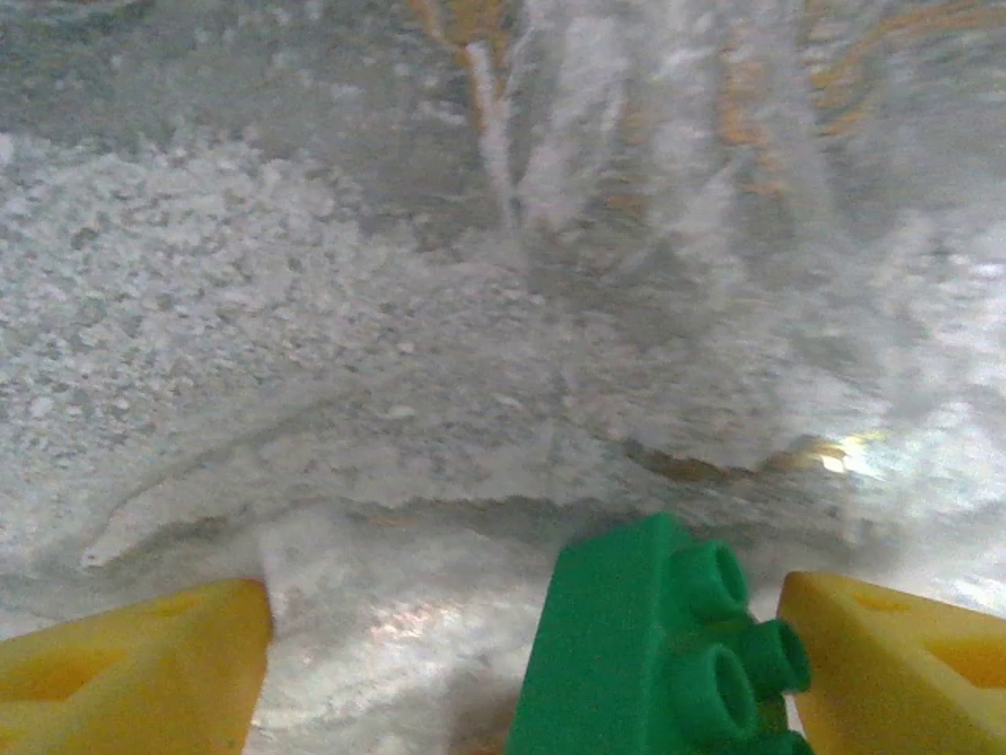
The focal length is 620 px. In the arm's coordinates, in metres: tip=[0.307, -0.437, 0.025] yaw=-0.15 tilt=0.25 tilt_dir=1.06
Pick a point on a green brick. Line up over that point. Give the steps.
Green brick: pixel (660, 662)
Going straight down, the gripper lands at: (519, 610)
Error right in the image ≈ 0.012 m
Error up in the image ≈ 0.011 m (as if seen from straight overhead; perspective puts the point's pixel below the landing spot)
Image right, in the arm's axes = (cos(yaw), sin(yaw)) = (cos(-0.15), sin(-0.15)) = (0.989, -0.149)
Image up, in the arm's axes = (-sin(yaw), cos(yaw)) = (0.149, 0.989)
Move = error right * image right + error up * image up = 0.012 * (0.989, -0.149) + 0.011 * (0.149, 0.989) = (0.014, 0.009) m
New position = tip + move = (0.307, -0.437) + (0.014, 0.009) = (0.321, -0.428) m
Length of the move = sqrt(0.014^2 + 0.009^2) = 0.017 m
Lined up already (within 0.02 m)? 0.017 < 0.02, so yes
